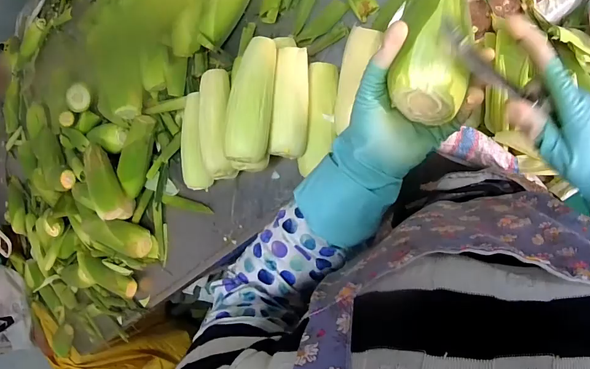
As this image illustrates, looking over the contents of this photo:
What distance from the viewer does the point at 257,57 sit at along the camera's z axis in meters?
0.551

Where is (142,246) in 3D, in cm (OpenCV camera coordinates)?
(-37.3, 16.0, 85.8)

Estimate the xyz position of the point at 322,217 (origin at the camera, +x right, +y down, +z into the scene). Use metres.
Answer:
(0.025, 0.032, 0.364)

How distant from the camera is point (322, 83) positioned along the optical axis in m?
0.589

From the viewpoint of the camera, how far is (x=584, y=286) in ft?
0.524

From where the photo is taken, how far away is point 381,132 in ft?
1.090

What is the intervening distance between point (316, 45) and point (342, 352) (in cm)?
56.2

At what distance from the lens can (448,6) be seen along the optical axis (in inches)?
11.75

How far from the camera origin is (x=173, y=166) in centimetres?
84.1

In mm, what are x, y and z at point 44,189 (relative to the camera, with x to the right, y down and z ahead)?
(-814, 58, 1019)

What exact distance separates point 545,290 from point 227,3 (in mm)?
689

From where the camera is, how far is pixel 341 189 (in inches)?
14.01

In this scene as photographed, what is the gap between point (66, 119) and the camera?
0.893 metres

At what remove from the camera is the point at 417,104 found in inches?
11.71
